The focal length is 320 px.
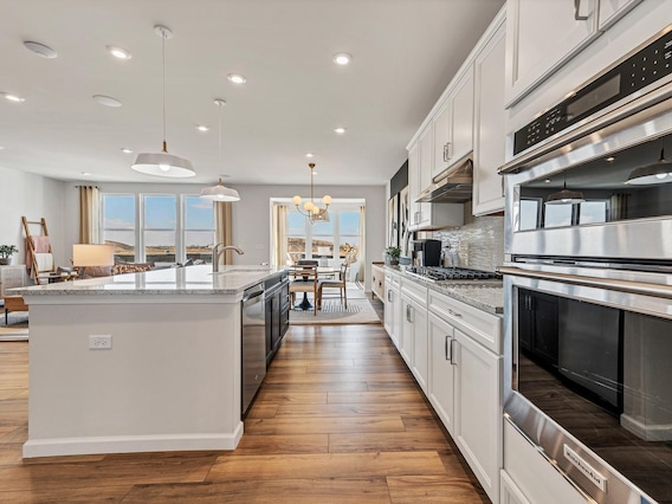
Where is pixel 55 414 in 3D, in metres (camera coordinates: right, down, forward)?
(-1.56, 0.91, 1.83)

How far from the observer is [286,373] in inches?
115

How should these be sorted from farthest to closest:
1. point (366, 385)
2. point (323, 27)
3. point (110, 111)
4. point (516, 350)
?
1. point (110, 111)
2. point (366, 385)
3. point (323, 27)
4. point (516, 350)

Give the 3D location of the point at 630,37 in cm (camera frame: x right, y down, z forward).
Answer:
(71, -52, 73)

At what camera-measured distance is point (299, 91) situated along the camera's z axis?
314cm

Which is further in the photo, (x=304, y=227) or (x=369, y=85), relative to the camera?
(x=304, y=227)

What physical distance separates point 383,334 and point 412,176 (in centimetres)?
205

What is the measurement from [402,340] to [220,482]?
187 centimetres

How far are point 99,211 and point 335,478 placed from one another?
8652 millimetres

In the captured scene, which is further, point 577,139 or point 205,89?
point 205,89

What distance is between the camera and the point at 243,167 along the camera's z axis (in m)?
6.23

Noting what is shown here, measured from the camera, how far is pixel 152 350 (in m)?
1.84

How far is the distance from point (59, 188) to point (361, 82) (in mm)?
8148

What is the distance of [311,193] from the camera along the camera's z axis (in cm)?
732

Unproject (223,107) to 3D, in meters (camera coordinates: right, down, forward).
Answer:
(-1.23, -1.59, 3.53)

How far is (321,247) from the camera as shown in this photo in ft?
30.6

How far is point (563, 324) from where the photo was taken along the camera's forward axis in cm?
91

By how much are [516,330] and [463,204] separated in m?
2.16

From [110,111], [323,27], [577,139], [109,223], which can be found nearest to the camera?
[577,139]

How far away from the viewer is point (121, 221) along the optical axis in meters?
7.94

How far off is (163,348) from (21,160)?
6.56 meters

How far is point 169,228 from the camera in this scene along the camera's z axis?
7952 mm

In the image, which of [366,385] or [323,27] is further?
[366,385]
